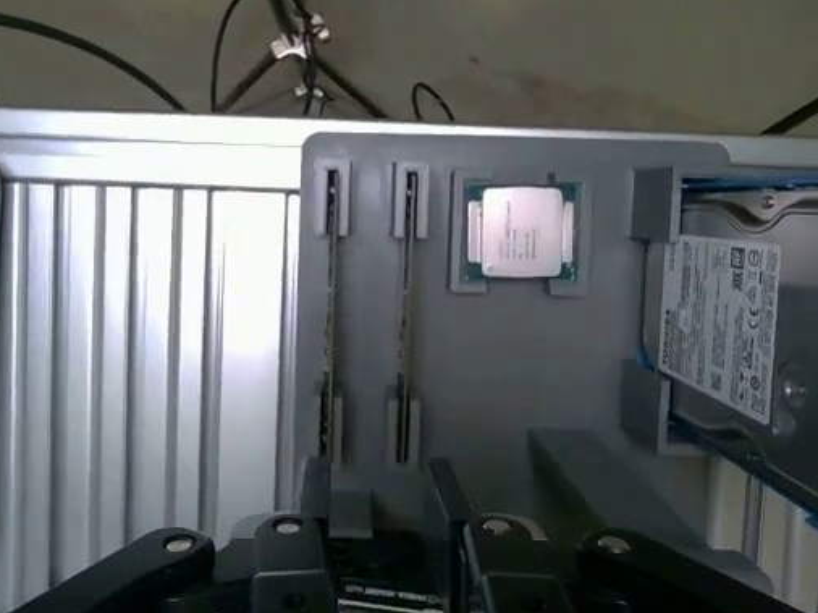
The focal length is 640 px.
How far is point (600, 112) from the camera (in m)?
1.164
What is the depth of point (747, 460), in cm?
22.9
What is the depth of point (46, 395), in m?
0.328
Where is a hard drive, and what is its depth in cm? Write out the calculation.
Pixel: (755, 293)
Edges: (743, 191), (743, 468)
Span in the image = 468 − 191 = 277 px
Actual span ≈ 10.2 cm
Distance = focal length × actual span / span in the image = 640 × 10.2 / 277 = 23.6 cm
